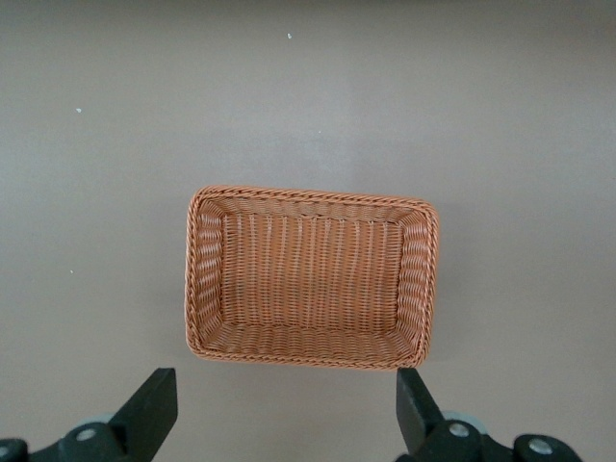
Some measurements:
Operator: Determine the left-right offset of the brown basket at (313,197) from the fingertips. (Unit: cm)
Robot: right by 1.3 cm
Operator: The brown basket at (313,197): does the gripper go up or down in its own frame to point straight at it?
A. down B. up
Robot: B
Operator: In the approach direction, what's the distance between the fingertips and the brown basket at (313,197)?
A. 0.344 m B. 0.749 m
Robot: A
